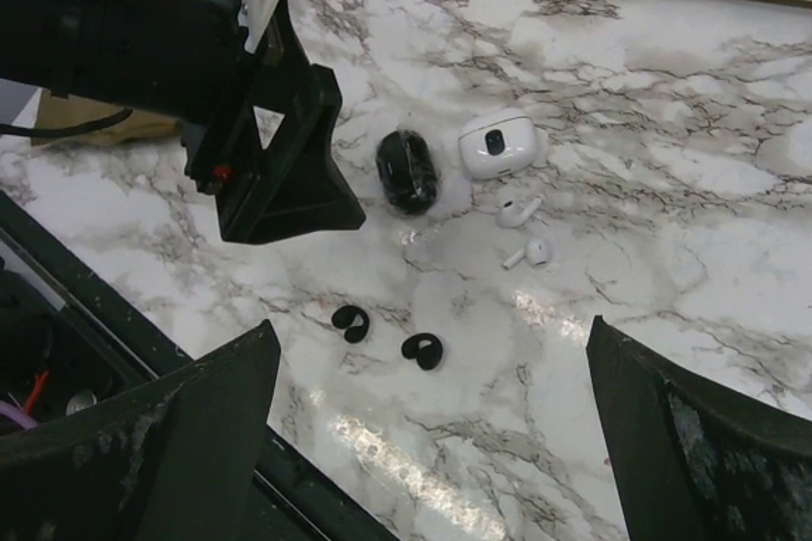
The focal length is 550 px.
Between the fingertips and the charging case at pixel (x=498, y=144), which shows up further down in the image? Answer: the fingertips
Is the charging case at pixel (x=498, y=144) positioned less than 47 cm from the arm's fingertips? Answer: yes
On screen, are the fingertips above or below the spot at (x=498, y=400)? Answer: above
